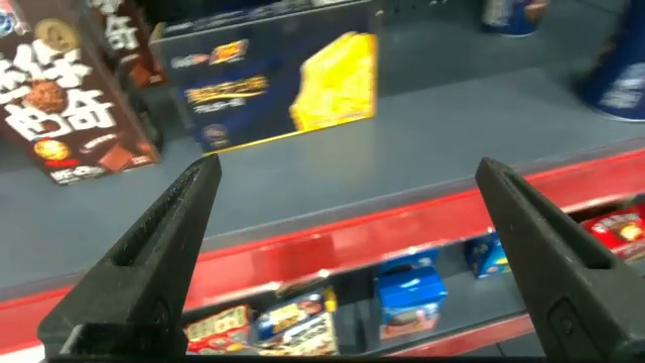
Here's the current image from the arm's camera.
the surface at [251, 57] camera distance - 9.5 in
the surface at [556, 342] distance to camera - 3.2 in
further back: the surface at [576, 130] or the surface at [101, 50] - the surface at [576, 130]
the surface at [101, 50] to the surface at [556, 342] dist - 11.5 in
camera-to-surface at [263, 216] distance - 9.5 in
